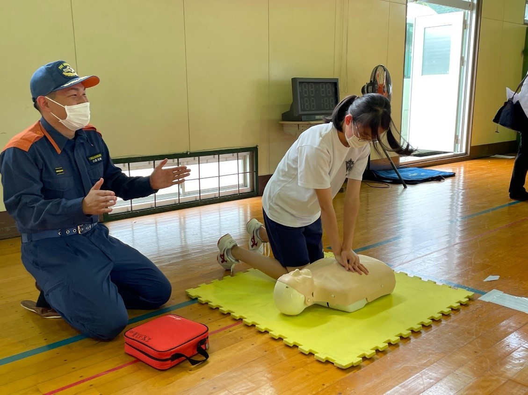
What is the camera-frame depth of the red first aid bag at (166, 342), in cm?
185.3
